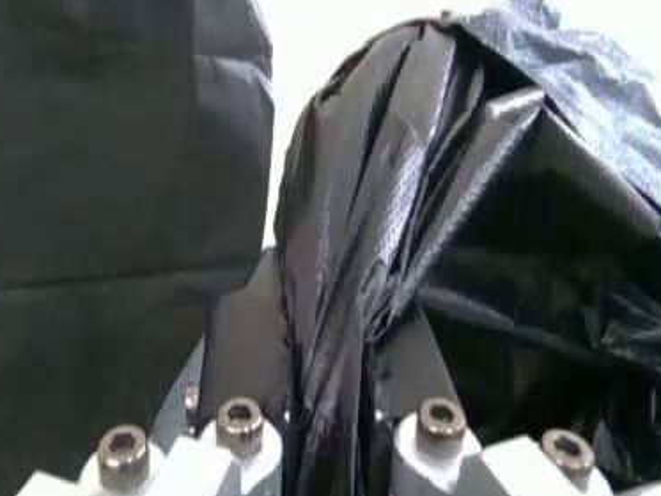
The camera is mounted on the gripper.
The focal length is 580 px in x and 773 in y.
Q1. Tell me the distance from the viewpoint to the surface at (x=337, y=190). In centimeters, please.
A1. 12.2 centimeters

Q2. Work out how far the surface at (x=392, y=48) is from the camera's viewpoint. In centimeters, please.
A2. 14.2 centimeters

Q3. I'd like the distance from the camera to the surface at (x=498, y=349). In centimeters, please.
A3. 17.8 centimeters

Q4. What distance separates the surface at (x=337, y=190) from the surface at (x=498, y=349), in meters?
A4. 0.080 meters

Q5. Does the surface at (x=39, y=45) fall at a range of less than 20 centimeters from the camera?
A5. No

